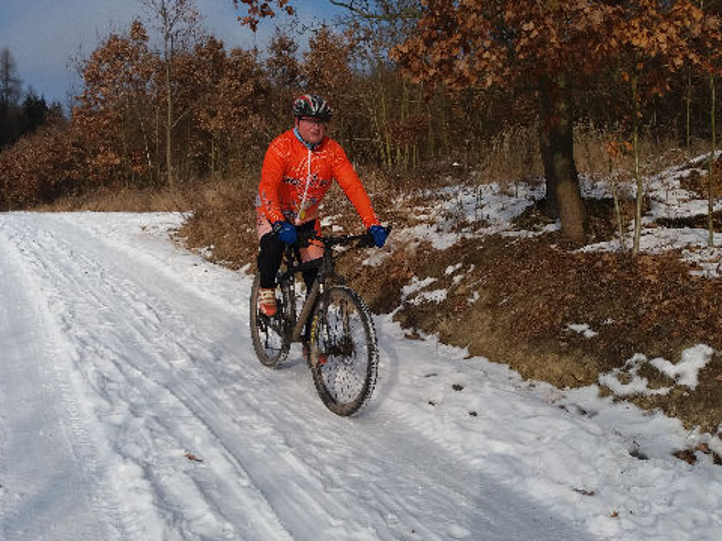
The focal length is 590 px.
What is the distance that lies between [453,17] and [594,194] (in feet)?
14.3

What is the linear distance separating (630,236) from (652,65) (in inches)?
74.0

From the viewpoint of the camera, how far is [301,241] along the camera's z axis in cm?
517

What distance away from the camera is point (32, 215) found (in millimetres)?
20130

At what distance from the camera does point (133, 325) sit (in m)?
7.05

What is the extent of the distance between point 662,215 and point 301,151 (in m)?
4.76

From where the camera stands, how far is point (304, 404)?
4.92 meters

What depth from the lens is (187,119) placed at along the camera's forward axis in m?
35.0

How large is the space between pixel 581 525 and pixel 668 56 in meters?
4.23

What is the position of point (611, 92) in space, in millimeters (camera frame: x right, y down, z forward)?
(2731, -1946, 6579)

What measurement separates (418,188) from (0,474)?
9244 millimetres

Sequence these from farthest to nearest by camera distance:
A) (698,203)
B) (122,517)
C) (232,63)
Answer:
(232,63) → (698,203) → (122,517)

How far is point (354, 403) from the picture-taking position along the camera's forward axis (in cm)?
459

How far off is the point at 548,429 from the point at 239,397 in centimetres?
247

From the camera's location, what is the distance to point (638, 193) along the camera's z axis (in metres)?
6.34

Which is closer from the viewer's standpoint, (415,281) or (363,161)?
(415,281)

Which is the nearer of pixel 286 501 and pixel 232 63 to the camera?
pixel 286 501

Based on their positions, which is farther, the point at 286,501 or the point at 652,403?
the point at 652,403

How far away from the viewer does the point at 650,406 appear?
4.57 m

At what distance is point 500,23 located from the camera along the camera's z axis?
5.61 metres

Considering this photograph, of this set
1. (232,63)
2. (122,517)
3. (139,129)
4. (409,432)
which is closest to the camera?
(122,517)

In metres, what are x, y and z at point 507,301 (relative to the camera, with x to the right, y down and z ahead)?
(1.60, 0.34, 6.53)

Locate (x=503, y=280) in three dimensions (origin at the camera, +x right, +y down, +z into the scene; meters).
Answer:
(1.63, 0.11, 6.89)
